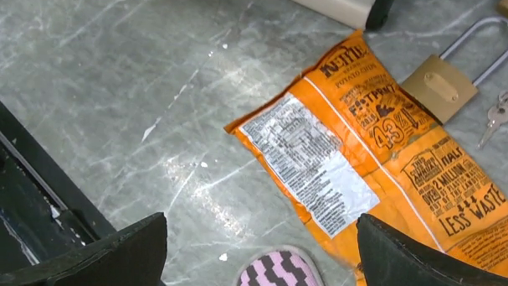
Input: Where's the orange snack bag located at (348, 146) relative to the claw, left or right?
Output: Right.
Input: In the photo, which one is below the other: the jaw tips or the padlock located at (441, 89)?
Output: The jaw tips.
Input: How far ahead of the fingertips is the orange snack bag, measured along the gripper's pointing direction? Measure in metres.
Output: About 0.144 m.
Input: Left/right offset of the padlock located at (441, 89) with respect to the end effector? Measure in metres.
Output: 0.164 m right.
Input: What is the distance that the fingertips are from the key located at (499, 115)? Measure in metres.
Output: About 0.286 m.
